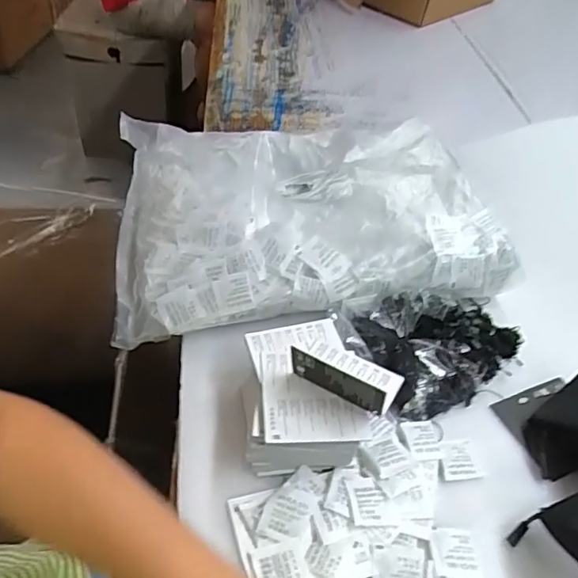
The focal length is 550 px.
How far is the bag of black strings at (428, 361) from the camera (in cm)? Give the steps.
Opposite edges: (339, 331), (519, 331)
True span ≈ 19.0 cm
Span in the image = 519 − 339 = 180 px
Distance = focal length × true span / span in the image = 550 × 19.0 / 180 = 58.1 cm
